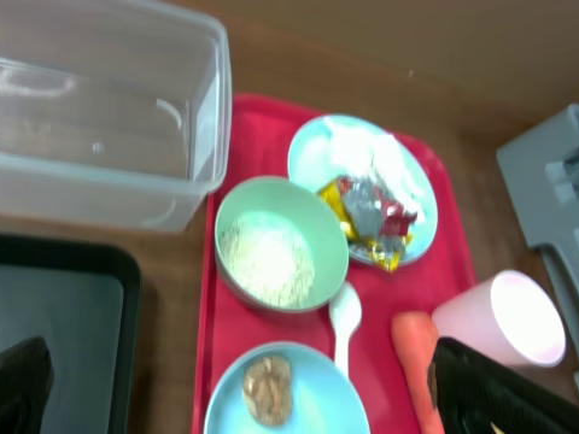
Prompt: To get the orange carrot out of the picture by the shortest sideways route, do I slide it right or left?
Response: right

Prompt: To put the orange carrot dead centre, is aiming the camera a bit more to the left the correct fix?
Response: no

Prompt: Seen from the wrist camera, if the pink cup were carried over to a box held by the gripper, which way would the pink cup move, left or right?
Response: left

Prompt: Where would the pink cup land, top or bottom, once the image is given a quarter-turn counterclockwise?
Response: top

